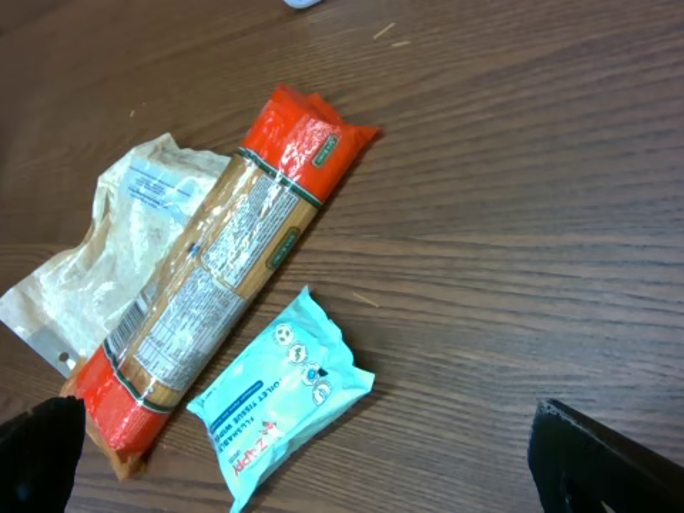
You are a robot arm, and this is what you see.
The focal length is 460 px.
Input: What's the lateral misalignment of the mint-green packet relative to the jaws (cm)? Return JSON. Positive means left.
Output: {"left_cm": 0.9}
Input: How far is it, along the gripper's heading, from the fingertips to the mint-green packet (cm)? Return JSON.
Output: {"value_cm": 14.6}
